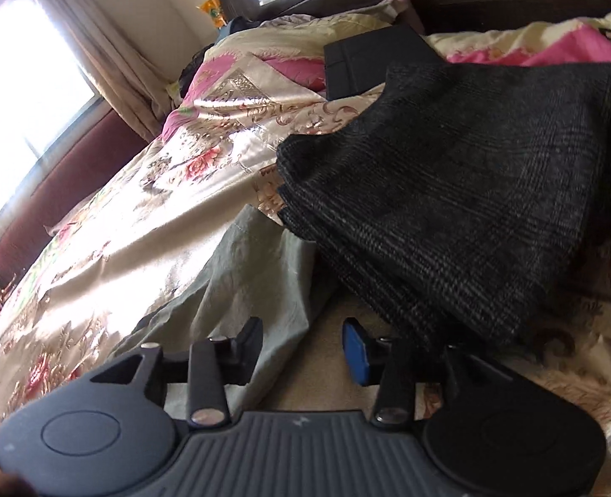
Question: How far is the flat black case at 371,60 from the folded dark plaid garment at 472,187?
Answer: 0.338 meters

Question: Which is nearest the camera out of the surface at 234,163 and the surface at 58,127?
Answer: the surface at 234,163

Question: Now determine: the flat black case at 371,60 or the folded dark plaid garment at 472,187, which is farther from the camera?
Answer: the flat black case

